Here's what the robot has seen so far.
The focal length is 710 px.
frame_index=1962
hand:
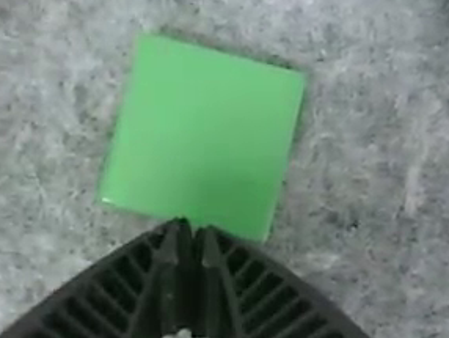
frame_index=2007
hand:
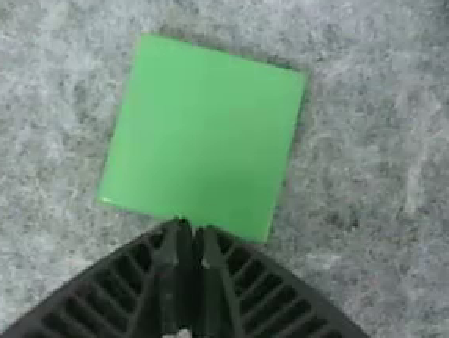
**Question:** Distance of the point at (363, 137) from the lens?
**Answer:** That's 6.1 inches.

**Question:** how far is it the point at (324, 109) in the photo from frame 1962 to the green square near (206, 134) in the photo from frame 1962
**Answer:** Close to 1.1 inches.

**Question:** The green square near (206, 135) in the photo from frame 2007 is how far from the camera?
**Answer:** About 5.7 inches.

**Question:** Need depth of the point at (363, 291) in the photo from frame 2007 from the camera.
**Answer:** It's about 6.1 inches away.

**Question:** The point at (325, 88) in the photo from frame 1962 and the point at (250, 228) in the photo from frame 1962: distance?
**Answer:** Around 1.3 inches.

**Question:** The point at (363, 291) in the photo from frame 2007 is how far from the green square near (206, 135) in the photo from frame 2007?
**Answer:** About 1.9 inches apart.

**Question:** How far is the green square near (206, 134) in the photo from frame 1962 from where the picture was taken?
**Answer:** Roughly 5.7 inches.

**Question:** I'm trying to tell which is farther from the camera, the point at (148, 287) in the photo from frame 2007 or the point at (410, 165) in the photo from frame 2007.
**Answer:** The point at (410, 165) in the photo from frame 2007, I'd say.

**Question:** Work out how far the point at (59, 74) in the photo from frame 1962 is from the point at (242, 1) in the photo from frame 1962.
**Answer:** That's roughly 1.6 inches.

